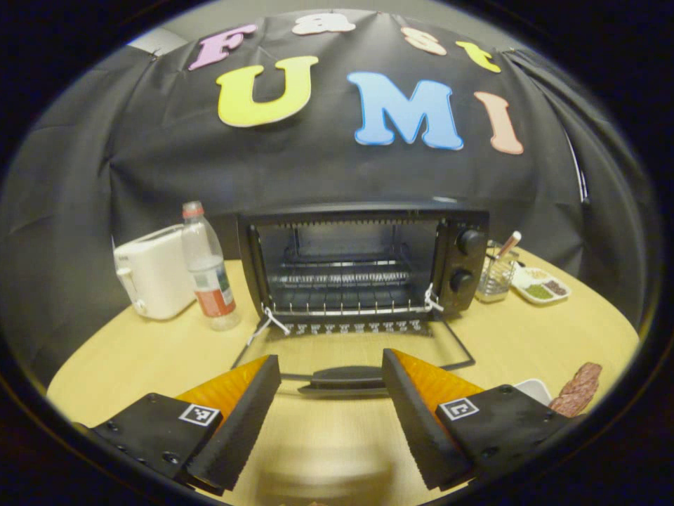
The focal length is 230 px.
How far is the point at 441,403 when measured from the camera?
0.07m

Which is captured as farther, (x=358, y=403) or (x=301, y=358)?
(x=301, y=358)

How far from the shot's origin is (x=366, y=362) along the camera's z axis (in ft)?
0.90

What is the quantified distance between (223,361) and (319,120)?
0.68 meters

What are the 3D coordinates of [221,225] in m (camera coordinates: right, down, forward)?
(-0.361, -0.099, 0.635)

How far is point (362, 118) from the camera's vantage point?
539 millimetres

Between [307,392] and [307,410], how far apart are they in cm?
2.6

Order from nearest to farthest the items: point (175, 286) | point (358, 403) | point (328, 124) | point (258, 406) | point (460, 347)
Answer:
point (258, 406)
point (358, 403)
point (460, 347)
point (175, 286)
point (328, 124)

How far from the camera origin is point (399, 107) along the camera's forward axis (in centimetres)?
52.5

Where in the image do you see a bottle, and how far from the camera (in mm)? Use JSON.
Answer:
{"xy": [210, 270], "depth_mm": 300}

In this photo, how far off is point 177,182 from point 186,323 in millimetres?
518

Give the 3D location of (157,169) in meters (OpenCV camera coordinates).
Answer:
(-0.602, -0.334, 0.530)

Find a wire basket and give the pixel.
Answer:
(494, 280)

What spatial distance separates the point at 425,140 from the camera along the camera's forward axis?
0.56m

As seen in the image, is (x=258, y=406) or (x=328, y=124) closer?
(x=258, y=406)

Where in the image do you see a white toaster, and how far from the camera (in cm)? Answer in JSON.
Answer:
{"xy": [154, 273], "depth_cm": 31.7}

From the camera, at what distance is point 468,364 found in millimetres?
228

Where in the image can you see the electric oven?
(364, 256)

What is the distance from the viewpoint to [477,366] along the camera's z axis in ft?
0.75

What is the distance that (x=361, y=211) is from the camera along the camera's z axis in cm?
26.1

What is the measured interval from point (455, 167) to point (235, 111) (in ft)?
2.32

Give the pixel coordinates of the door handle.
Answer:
(345,377)
